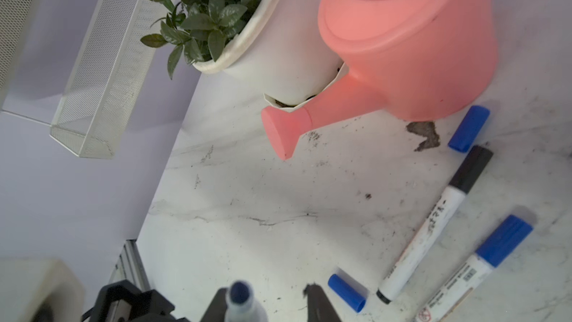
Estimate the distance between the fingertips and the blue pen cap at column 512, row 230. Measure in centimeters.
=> roughly 17.5 cm
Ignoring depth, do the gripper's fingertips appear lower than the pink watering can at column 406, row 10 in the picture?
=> Yes.
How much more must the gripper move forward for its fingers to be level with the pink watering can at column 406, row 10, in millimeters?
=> Estimated 93 mm.
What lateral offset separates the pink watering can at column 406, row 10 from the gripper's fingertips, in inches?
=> Around 3.1 in right.
